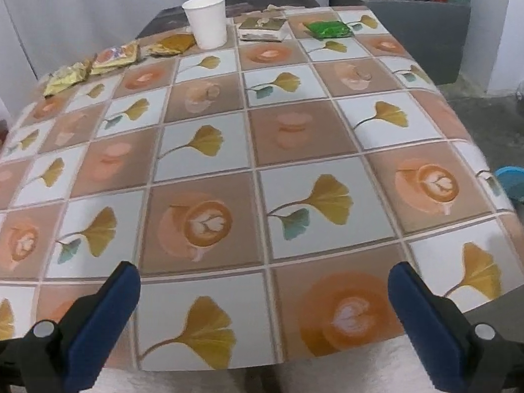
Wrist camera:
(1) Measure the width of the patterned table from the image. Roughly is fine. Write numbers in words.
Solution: nine centimetres
